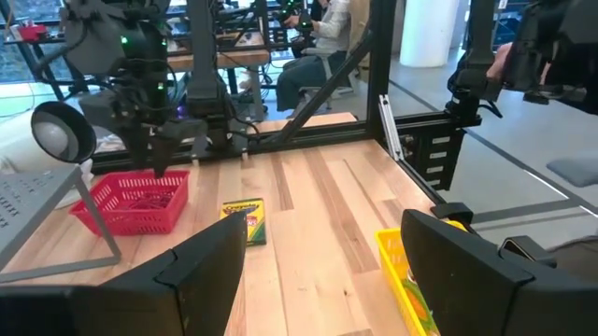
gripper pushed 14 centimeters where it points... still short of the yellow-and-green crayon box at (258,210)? yes
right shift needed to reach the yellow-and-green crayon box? no
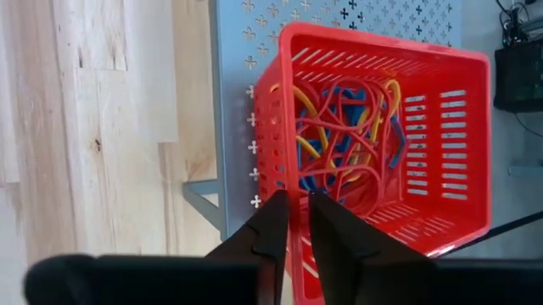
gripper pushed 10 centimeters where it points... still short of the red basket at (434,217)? no
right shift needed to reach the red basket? yes
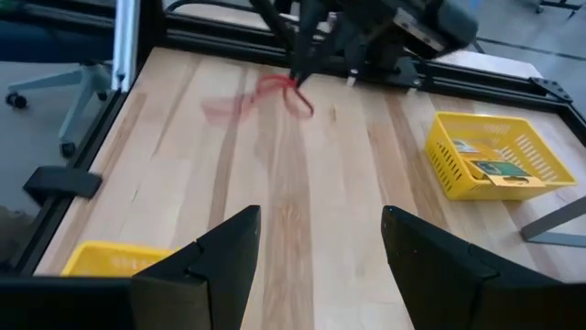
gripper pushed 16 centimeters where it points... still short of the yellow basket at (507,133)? yes
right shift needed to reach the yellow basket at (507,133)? yes
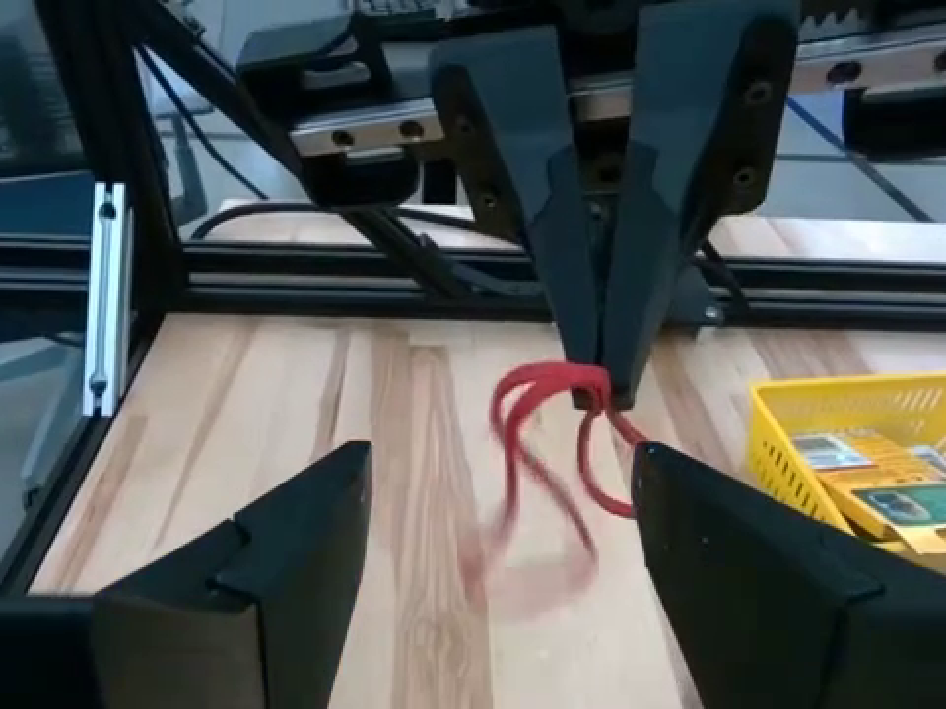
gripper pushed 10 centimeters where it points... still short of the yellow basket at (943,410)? yes
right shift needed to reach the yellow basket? yes
